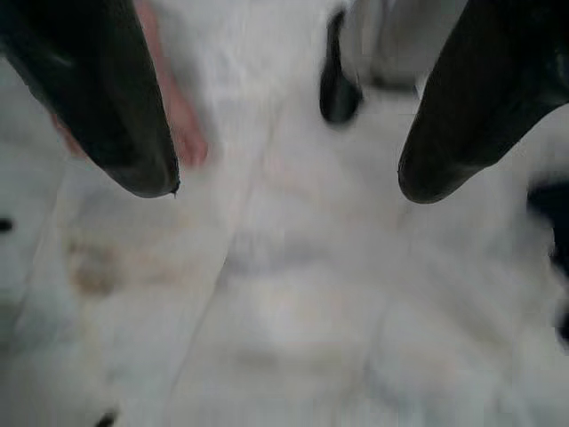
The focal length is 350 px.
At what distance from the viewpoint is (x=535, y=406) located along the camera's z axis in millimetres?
797

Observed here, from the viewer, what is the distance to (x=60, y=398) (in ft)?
2.385

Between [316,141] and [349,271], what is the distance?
23.4 centimetres

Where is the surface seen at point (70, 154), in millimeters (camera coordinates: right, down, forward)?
(-361, -109, 589)

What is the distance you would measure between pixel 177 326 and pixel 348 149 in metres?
0.433

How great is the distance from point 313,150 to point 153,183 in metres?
0.517

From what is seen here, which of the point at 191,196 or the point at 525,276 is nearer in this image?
the point at 191,196

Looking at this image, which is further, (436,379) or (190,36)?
(436,379)

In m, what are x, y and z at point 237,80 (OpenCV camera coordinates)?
(-0.077, -0.225, 0.572)

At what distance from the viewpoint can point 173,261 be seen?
61.7 centimetres

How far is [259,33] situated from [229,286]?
0.424m

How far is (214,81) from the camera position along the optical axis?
57.0cm

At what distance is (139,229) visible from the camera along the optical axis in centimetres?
60.6

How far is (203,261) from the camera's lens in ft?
2.033

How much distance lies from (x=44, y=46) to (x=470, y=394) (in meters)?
0.920

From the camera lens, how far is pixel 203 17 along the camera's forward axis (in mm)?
556

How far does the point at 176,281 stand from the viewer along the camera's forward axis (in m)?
0.622

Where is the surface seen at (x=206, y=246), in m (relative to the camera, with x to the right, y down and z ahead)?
(-0.137, 0.048, 0.617)

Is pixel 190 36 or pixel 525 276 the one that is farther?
pixel 525 276

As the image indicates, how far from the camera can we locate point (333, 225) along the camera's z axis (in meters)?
0.620

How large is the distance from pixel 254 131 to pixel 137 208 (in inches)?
9.37
